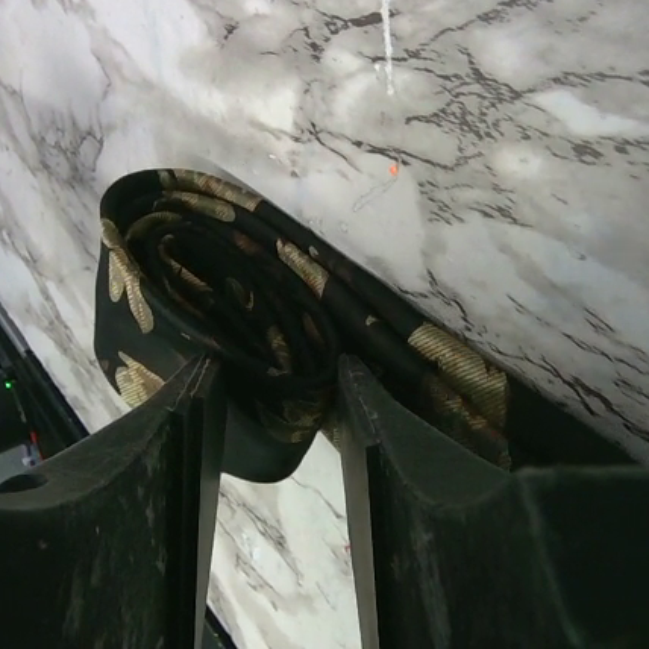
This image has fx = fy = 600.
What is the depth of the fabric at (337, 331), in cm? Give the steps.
Real span ~ 10.3 cm
Edge pixels: (98, 272), (499, 371)
Span in the image = sqrt((499 - 98)**2 + (371 - 272)**2) = 413 px
Distance from the camera = focal length * real span / span in the image = 600 * 10.3 / 413 = 15.0 cm
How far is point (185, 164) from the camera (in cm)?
20.1
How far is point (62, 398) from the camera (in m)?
0.439
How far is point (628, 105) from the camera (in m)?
0.093
